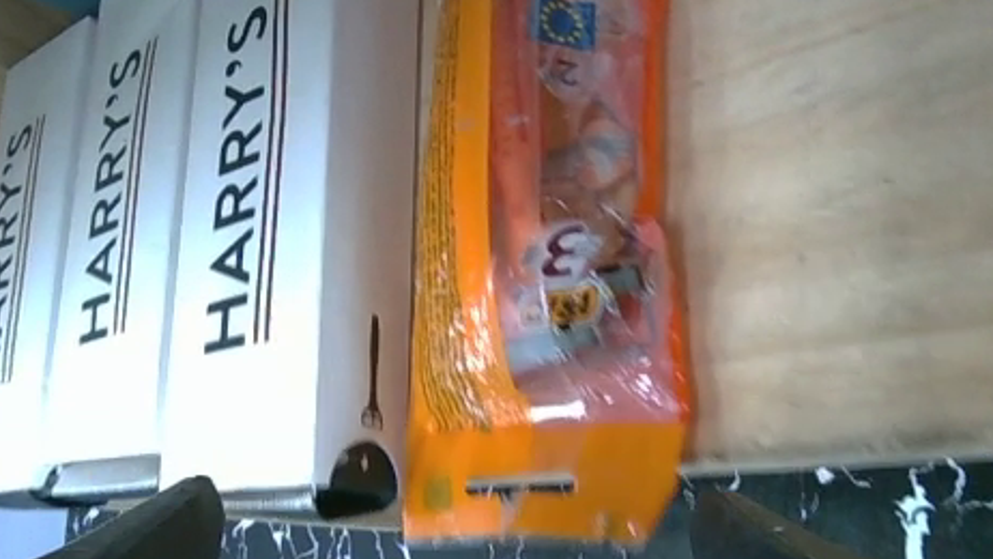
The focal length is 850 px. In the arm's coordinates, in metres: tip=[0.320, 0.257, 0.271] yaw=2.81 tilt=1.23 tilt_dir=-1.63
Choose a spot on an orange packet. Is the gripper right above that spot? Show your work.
Orange packet: pixel (553, 218)
Where the gripper would land: (545, 524)
Error right in the picture ≈ 0.013 m
Error up in the picture ≈ 0.061 m
Picture right, in the arm's axes = (cos(yaw), sin(yaw)) = (cos(2.81), sin(2.81)) = (-0.946, 0.326)
Picture up, in the arm's axes = (-sin(yaw), cos(yaw)) = (-0.326, -0.946)
Move = error right × picture right + error up × picture up = 0.013 × (-0.946, 0.326) + 0.061 × (-0.326, -0.946) = (-0.032, -0.053) m
Target = tip + move = (0.320, 0.257) + (-0.032, -0.053) = (0.288, 0.204) m
Length of the move = √((-0.032)² + (-0.053)²) = 0.062 m
Lined up (within 0.02 m)? 0.062 ≥ 0.02, so no
